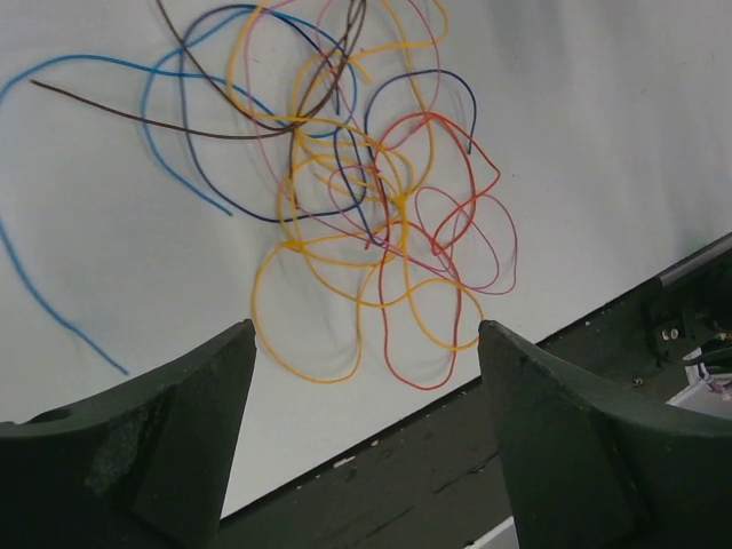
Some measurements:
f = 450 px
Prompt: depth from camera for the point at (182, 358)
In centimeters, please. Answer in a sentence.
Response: The estimated depth of the point at (182, 358) from the camera is 11.1 cm.

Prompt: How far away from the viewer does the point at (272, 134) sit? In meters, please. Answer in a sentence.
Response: Along the camera's viewing axis, the point at (272, 134) is 0.257 m out.

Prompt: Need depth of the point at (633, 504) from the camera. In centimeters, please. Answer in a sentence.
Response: The distance from the camera to the point at (633, 504) is 6.4 cm.

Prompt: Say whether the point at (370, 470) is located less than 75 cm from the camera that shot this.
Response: Yes

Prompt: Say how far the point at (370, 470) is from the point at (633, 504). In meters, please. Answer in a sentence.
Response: The direct distance between the point at (370, 470) and the point at (633, 504) works out to 0.273 m.

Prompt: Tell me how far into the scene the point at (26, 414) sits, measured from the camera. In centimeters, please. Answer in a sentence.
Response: Relative to the camera, the point at (26, 414) sits at a depth of 23.4 cm.

